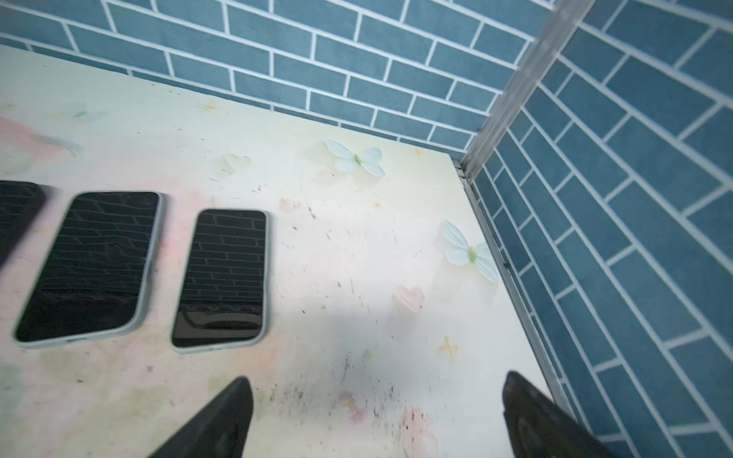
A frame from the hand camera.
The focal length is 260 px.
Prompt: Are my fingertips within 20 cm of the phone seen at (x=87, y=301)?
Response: no

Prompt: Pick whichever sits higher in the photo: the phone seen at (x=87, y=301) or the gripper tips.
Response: the phone seen at (x=87, y=301)

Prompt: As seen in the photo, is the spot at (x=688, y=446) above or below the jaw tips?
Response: below

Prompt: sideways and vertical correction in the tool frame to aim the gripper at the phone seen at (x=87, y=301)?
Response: left by 23.3 cm / down by 5.1 cm

